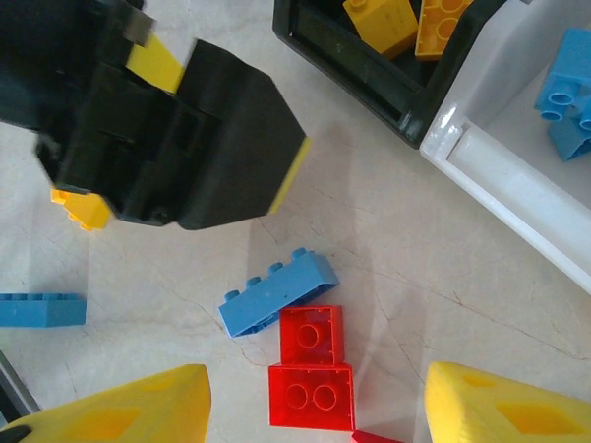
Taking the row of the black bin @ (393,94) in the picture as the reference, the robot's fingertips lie below it.
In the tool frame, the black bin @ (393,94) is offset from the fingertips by 4.1 centimeters right, 5.1 centimeters up and 14.2 centimeters forward.
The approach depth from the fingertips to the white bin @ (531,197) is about 9.0 centimeters.
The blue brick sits 11.8 centimeters from the gripper's fingertips.
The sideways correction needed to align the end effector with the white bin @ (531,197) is 9.4 centimeters right.
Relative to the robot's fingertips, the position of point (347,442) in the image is lower.
